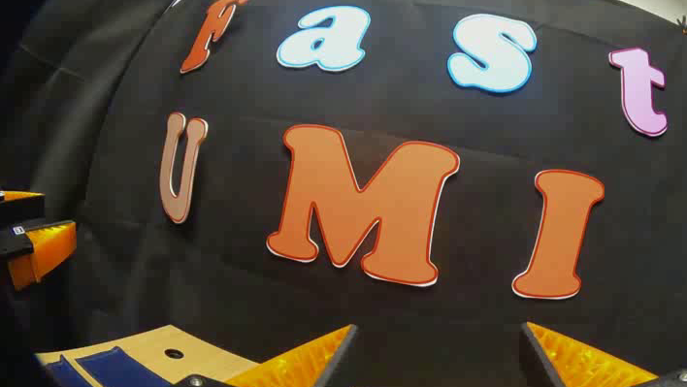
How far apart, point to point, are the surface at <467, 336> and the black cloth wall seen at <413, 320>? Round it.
Just about 12 cm.

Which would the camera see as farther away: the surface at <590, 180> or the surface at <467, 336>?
The surface at <467, 336>, it's more distant.

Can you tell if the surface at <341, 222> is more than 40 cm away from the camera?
Yes.

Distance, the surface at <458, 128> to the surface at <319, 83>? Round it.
approx 30 cm

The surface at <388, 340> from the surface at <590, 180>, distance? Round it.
Just about 56 cm.

